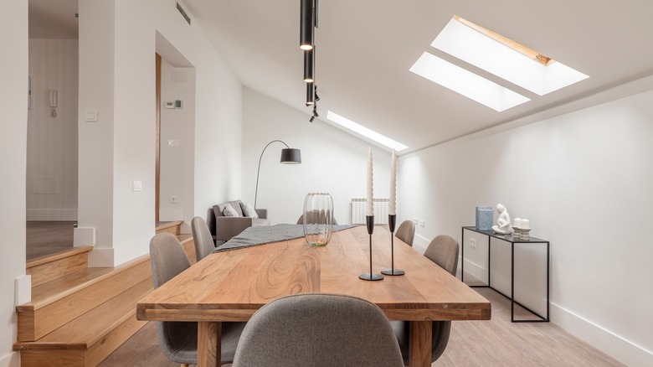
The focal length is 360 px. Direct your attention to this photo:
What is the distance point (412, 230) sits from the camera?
229 cm

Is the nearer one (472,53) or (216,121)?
(472,53)

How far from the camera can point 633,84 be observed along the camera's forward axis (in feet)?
6.91

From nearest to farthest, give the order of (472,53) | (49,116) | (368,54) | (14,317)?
(14,317), (472,53), (368,54), (49,116)

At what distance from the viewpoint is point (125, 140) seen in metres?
3.21

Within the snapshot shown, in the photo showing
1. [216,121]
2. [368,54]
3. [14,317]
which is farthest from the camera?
[216,121]

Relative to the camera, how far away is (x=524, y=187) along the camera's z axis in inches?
129

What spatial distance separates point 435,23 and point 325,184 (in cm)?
577

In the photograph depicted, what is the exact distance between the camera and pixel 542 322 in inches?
113

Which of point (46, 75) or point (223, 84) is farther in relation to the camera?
point (223, 84)

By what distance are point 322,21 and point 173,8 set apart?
6.96 feet

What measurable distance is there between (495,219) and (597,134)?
4.75 ft

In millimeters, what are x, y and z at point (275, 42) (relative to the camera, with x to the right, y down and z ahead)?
(-656, -1797, 4594)

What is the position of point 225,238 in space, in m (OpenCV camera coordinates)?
(-1.55, 0.84, 5.54)

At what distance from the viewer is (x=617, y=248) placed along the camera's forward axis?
7.43 ft

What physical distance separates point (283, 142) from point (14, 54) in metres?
6.15

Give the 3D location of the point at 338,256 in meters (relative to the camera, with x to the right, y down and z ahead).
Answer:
(0.06, 0.34, 1.68)

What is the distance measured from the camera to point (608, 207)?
7.67ft

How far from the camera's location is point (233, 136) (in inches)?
288

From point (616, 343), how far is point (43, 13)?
6.24 metres

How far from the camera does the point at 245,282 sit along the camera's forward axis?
123 centimetres

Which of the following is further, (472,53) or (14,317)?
(472,53)

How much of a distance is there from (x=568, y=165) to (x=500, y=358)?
151 cm
